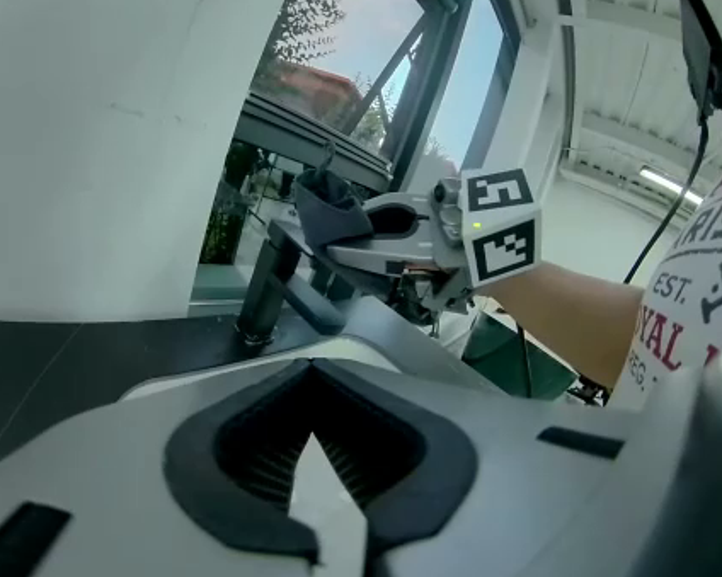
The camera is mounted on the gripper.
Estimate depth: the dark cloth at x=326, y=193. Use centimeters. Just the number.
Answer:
23
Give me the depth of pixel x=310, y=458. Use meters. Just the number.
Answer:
0.28
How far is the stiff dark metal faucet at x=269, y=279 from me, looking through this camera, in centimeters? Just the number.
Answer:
33
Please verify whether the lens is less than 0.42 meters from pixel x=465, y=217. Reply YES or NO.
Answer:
YES
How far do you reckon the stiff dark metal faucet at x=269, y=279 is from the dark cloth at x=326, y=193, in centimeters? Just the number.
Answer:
16
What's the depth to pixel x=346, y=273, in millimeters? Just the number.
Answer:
266
